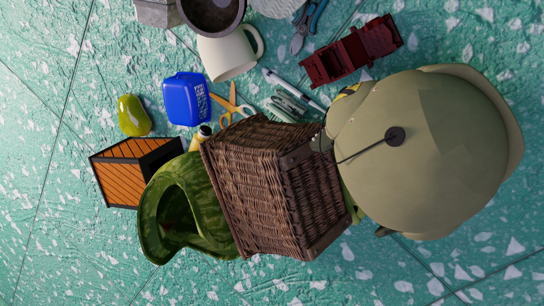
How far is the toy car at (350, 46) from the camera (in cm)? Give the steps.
Edges: (306, 71), (397, 30)
True size across the view ≈ 16.7 cm
Apparent size = √((397 − 306)² + (71 − 30)²) = 100 px
Focal length ≈ 390 px
Distance = focal length × true size ÷ apparent size = 390 × 16.7 ÷ 100 = 65.1 cm
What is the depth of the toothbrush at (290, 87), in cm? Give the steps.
Edges: (261, 69), (325, 111)
True size across the view ≈ 14.6 cm
Apparent size = √((325 − 261)² + (111 − 69)²) = 77 px
Distance = focal length × true size ÷ apparent size = 390 × 14.6 ÷ 77 = 73.9 cm
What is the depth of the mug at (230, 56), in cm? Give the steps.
Edges: (200, 59), (263, 44)
True size across the view ≈ 12.1 cm
Apparent size = √((263 − 200)² + (59 − 44)²) = 65 px
Distance = focal length × true size ÷ apparent size = 390 × 12.1 ÷ 65 = 72.6 cm
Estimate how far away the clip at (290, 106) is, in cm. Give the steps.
Edges: (274, 90), (305, 113)
True size across the view ≈ 7.5 cm
Apparent size = √((305 − 274)² + (113 − 90)²) = 39 px
Distance = focal length × true size ÷ apparent size = 390 × 7.5 ÷ 39 = 75.0 cm
